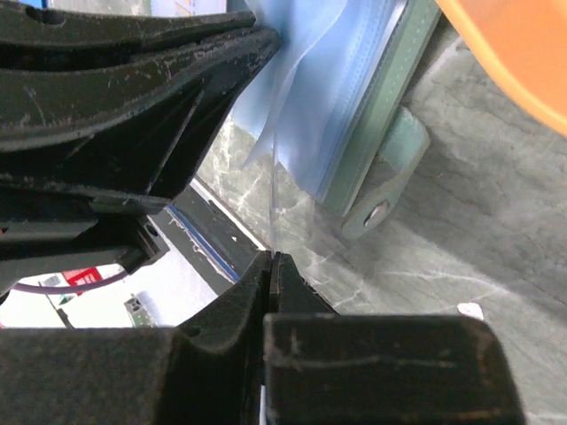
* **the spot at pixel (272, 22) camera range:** 15 cm
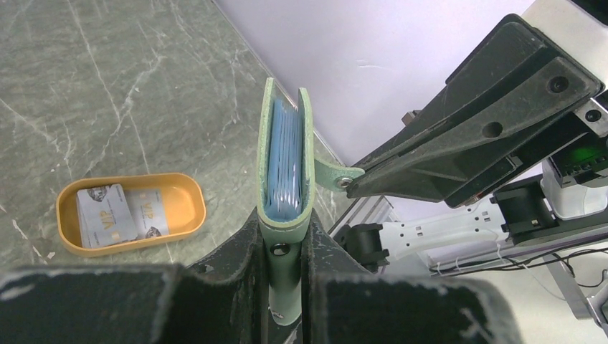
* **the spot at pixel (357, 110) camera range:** 79 cm
